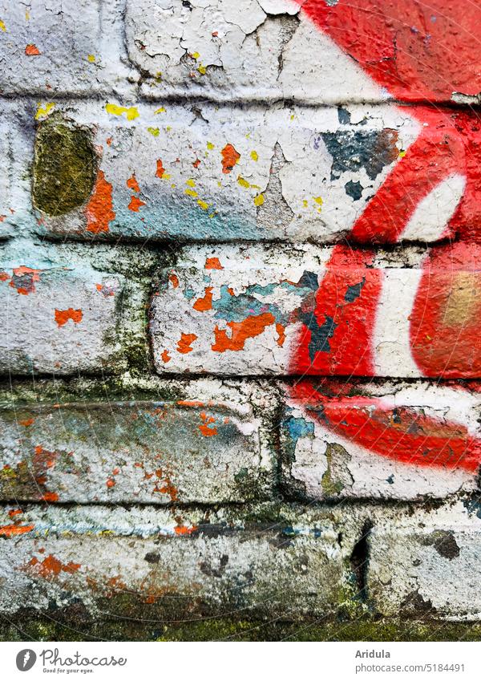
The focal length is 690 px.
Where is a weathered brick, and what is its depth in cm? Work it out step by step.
Pixel: (230, 172)
Edges: (34, 169), (461, 176)
Apparent size = √((461 - 34)² + (176 - 169)²) = 427 px
Physical size ≈ 23.8 cm
Depth = focal length · physical size / apparent size = 690 · 23.8 / 427 = 38.5 cm
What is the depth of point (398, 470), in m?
0.408
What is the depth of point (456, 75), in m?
0.380
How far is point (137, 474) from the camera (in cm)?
41.0
